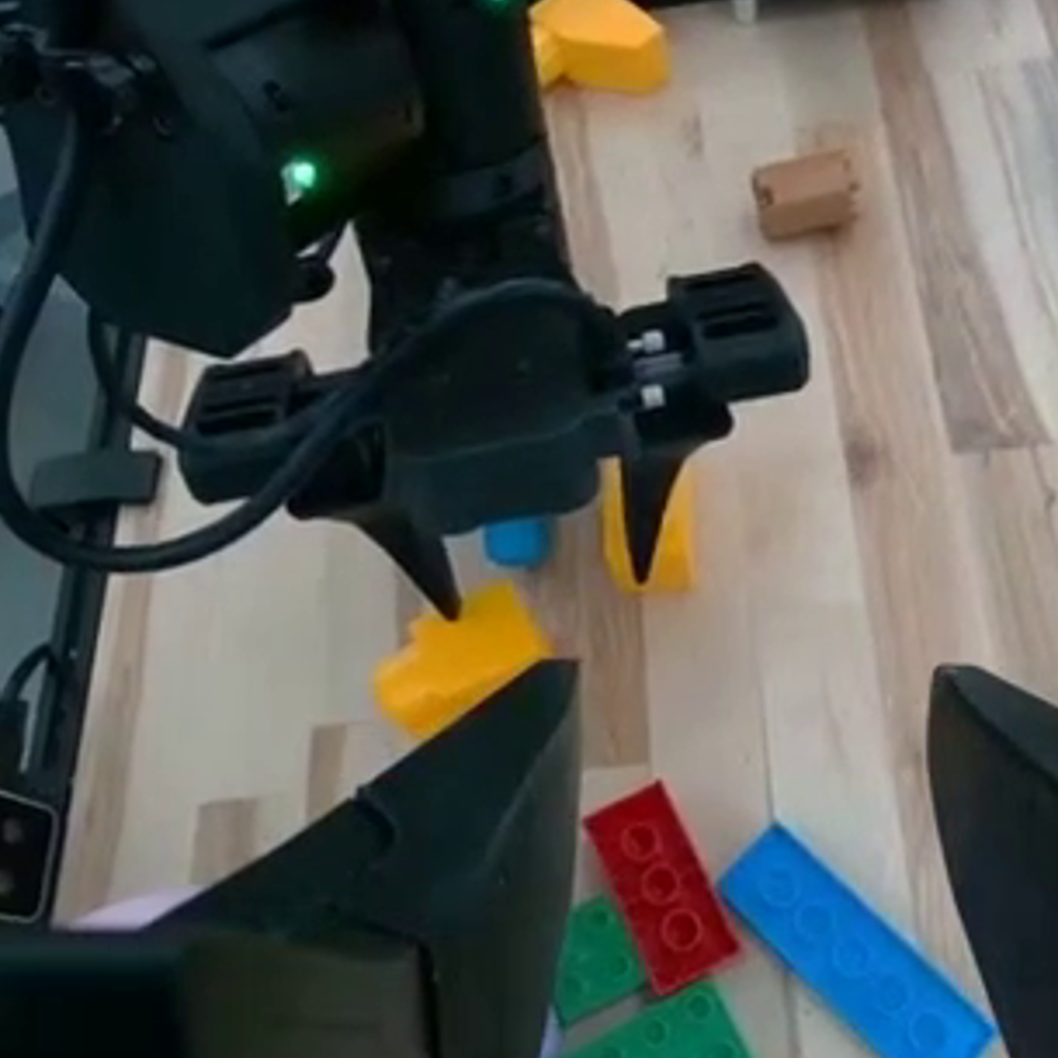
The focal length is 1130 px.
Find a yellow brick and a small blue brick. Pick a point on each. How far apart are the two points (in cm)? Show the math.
Yellow brick: pixel (463, 660), depth ≈ 40.8 cm
Small blue brick: pixel (803, 910), depth ≈ 37.7 cm
Gap across the image ≈ 14.3 cm
Depth gap = 40.8 - 37.7 = 3.1 cm
Distance = sqrt(gap across the image^2 + depth gap^2) = sqrt(14.3^2 + 3.1^2) = 14.6 cm
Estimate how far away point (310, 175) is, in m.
0.221
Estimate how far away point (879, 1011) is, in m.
0.362
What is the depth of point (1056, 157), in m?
0.527
